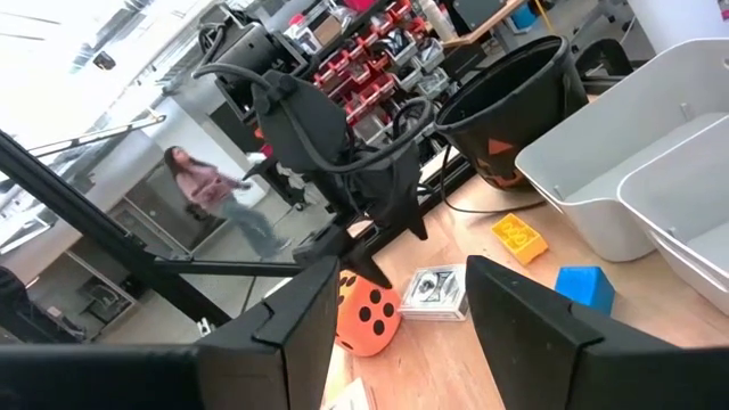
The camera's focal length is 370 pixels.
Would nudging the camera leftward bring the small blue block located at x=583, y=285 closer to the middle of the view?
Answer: No
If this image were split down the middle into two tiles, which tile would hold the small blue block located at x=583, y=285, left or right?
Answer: Right
